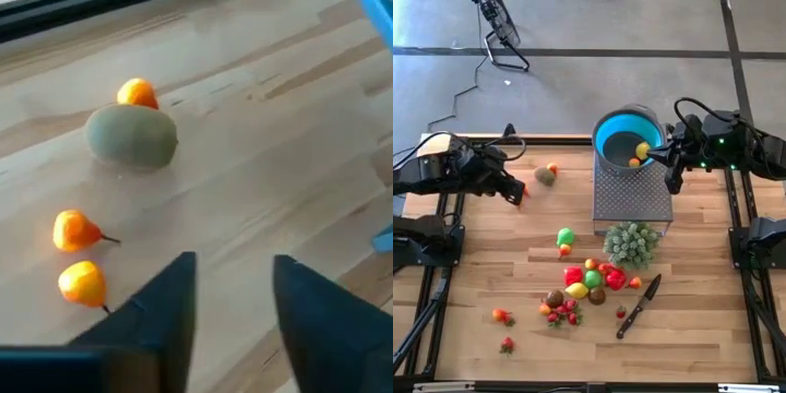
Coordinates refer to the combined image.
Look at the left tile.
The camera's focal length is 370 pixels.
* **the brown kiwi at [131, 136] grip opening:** 5 cm
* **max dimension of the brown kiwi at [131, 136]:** 7 cm
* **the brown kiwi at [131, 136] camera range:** 27 cm
